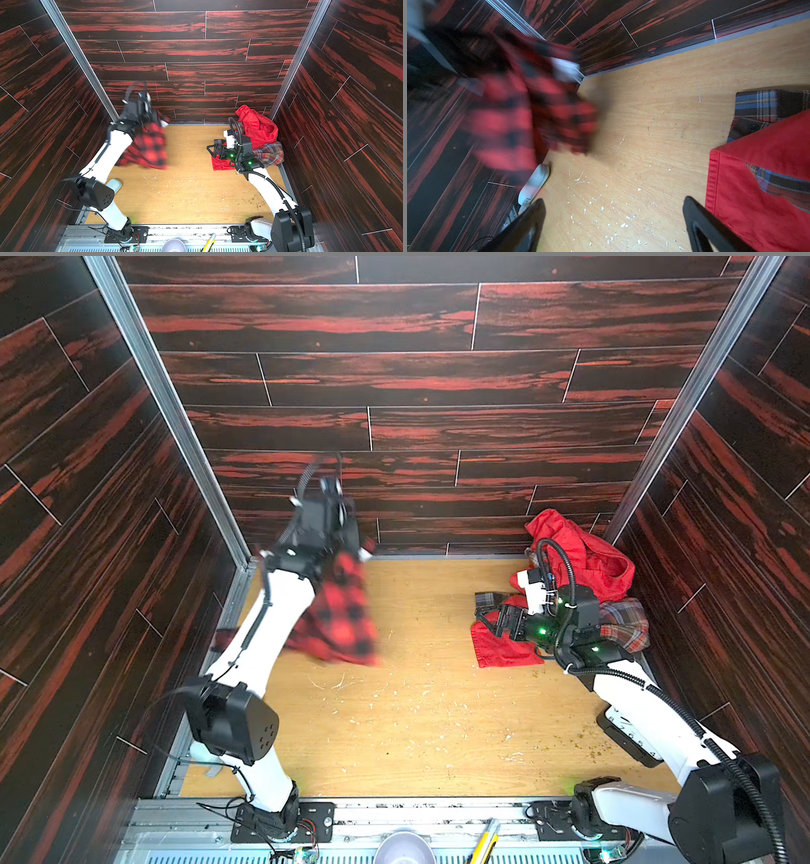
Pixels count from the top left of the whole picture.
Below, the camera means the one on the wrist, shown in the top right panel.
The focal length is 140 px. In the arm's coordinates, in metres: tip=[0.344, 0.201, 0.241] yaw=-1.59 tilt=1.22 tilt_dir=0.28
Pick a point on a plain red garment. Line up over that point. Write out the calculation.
Plain red garment: at (737, 189)
Spot straight below the gripper: (694, 224)
Offset right in the picture ≈ 0.078 m
Offset up in the picture ≈ 0.041 m
Picture right, in the arm's axes = (cos(yaw), sin(yaw)) = (cos(-1.59), sin(-1.59)) = (-0.019, -1.000)
Picture up, in the arm's axes = (-sin(yaw), cos(yaw)) = (1.000, -0.019)
Move = offset right * picture right + offset up * picture up = 0.078 * (-0.019, -1.000) + 0.041 * (1.000, -0.019) = (0.040, -0.079) m
New position = tip + move = (0.344, 0.201) + (0.040, -0.079) = (0.384, 0.122) m
Length of the move = sqrt(0.040^2 + (-0.079)^2) = 0.089 m
Already lined up (within 0.02 m)? 0.089 >= 0.02, so no
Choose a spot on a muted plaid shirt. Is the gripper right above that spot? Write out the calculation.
Muted plaid shirt: at (764, 105)
Spot straight below the gripper: (694, 224)
Offset right in the picture ≈ 0.166 m
Offset up in the picture ≈ 0.150 m
Picture right, in the arm's axes = (cos(yaw), sin(yaw)) = (cos(-1.59), sin(-1.59)) = (-0.019, -1.000)
Picture up, in the arm's axes = (-sin(yaw), cos(yaw)) = (1.000, -0.019)
Move = offset right * picture right + offset up * picture up = 0.166 * (-0.019, -1.000) + 0.150 * (1.000, -0.019) = (0.147, -0.169) m
New position = tip + move = (0.344, 0.201) + (0.147, -0.169) = (0.491, 0.032) m
Length of the move = sqrt(0.147^2 + (-0.169)^2) = 0.224 m
Lined up (within 0.02 m)? 0.224 >= 0.02, so no
